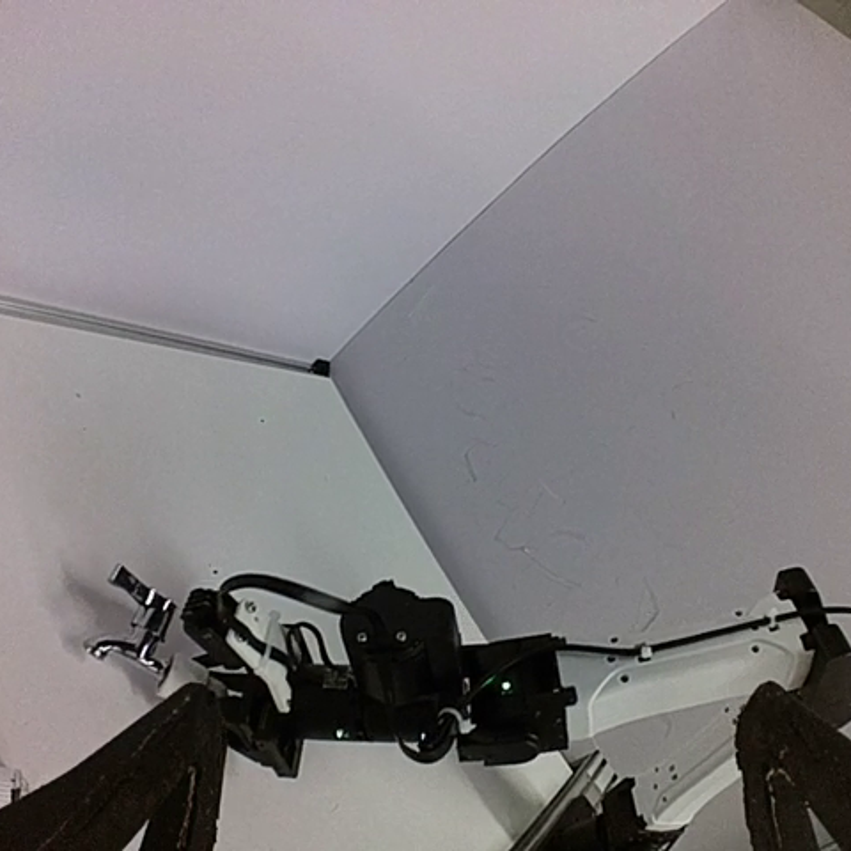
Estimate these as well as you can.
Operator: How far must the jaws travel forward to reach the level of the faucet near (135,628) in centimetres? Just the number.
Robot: 22.1
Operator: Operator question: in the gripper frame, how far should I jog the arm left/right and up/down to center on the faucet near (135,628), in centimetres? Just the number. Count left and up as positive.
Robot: (+27.2, -23.1)
